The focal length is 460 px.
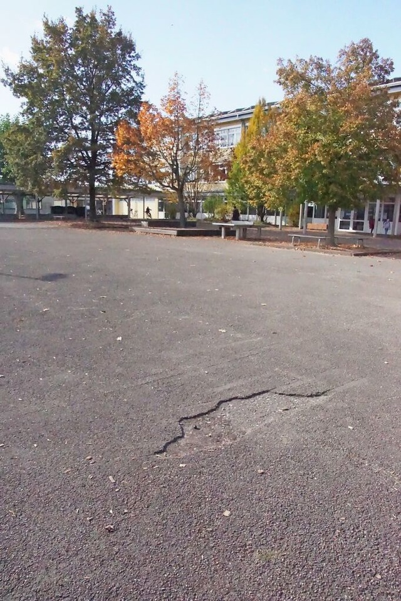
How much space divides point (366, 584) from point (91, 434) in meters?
2.09

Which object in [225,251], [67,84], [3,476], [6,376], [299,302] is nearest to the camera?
[3,476]

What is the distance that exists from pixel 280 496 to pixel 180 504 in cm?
62

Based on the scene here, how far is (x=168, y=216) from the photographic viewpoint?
5150cm

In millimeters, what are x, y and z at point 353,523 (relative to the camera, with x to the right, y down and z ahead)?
(865, 1261, 2584)

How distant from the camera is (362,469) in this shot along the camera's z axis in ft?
10.3

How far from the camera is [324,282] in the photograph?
10.8 meters

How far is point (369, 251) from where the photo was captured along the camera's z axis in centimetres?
1886

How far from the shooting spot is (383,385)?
4.54 m

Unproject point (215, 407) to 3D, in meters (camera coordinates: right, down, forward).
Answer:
(0.13, 0.93, 3.98)

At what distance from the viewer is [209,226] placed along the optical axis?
35.7 m

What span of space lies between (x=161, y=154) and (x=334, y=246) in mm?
13297

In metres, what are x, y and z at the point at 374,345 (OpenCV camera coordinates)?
(2.22, 0.58, 5.85)

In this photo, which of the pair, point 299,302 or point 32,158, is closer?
point 299,302

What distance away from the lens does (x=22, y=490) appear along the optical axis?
2.80 m

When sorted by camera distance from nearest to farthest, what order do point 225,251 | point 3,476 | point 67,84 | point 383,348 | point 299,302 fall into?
point 3,476 < point 383,348 < point 299,302 < point 225,251 < point 67,84

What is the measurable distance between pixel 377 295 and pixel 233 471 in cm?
721

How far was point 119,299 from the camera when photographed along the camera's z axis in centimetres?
804

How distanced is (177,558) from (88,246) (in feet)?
54.5

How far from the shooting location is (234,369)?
4922mm

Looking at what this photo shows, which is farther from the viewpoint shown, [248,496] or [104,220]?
[104,220]

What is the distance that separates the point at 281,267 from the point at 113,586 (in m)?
11.7

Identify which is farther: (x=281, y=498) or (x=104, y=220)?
(x=104, y=220)
